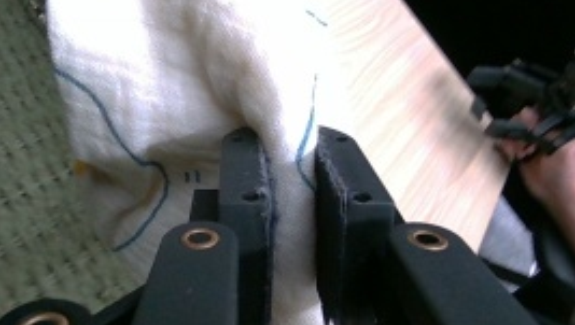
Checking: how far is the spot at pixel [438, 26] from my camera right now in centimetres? 122.1
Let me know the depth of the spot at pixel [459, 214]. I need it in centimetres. 52.3
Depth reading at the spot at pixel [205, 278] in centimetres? 6.2
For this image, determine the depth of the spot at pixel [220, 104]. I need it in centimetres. 10.5
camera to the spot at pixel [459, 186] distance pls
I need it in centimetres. 54.8
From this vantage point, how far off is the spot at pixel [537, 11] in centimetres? 113.2
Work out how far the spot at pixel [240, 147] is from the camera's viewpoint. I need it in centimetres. 9.5
